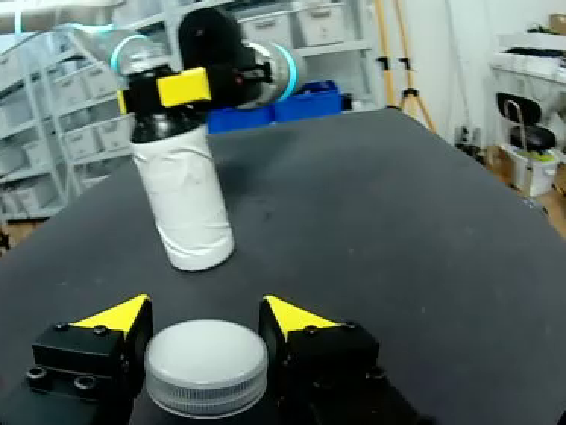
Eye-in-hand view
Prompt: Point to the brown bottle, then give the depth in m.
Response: Not in frame

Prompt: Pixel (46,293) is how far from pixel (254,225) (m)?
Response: 0.239

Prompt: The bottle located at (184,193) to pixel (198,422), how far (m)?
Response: 0.168

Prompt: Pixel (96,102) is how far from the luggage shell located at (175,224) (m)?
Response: Not visible

